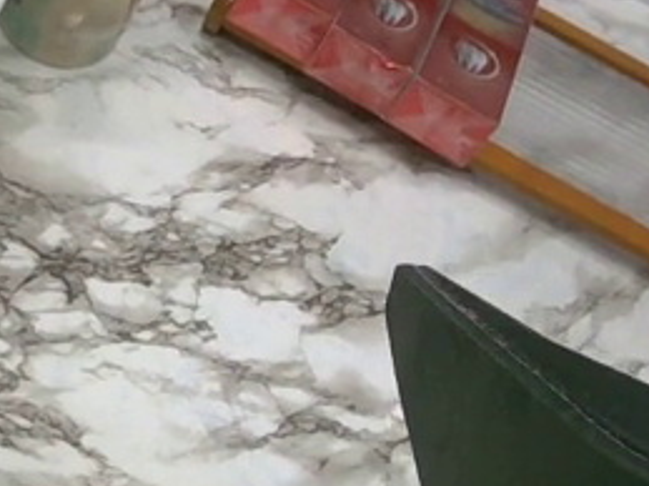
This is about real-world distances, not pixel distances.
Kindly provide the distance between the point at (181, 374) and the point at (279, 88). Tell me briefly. I get 214 millimetres.
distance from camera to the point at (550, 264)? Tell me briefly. The depth is 630 millimetres.
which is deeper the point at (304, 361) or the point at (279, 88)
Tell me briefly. The point at (279, 88) lies farther out.
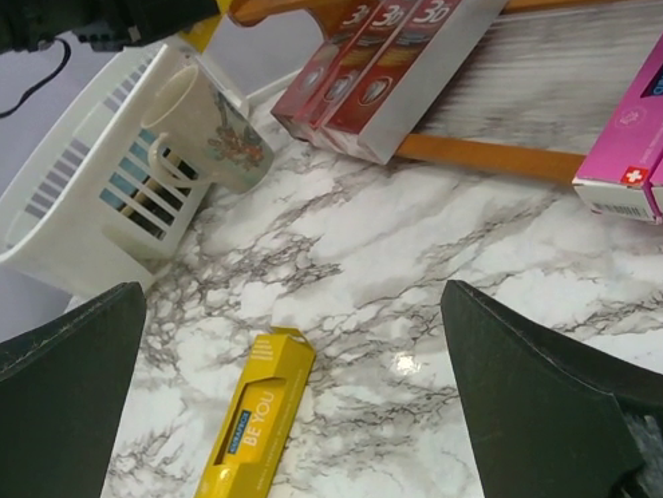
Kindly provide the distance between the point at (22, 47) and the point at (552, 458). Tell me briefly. I get 371 millimetres.
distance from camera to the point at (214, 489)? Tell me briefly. The depth is 357 millimetres.
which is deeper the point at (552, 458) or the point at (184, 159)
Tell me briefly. The point at (184, 159) lies farther out.
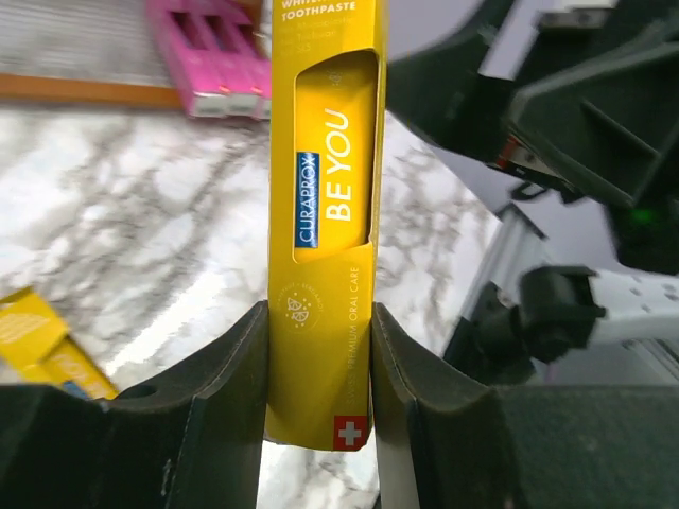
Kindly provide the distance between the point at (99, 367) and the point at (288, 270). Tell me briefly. I get 239 millimetres.
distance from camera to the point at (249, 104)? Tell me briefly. The depth is 439 millimetres.
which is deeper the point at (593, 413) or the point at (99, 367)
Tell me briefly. The point at (99, 367) lies farther out.
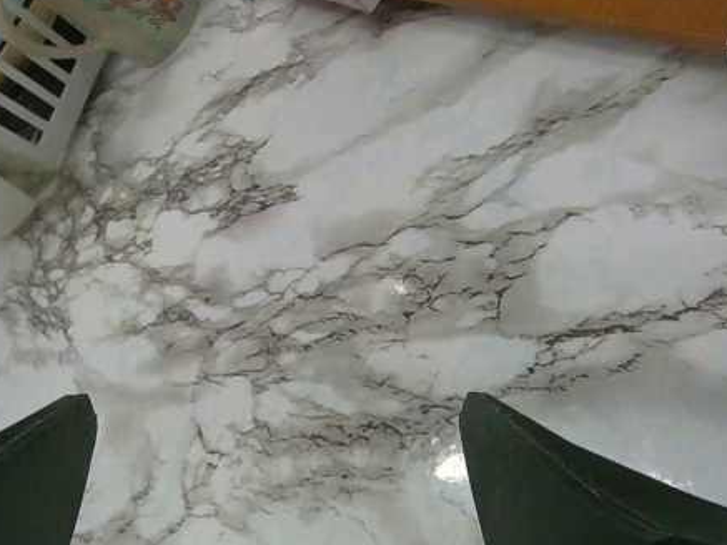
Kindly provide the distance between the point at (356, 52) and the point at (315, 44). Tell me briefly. I get 40 millimetres.
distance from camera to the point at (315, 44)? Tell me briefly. The depth is 404 millimetres.
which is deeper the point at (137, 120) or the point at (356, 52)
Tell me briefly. The point at (137, 120) lies farther out.
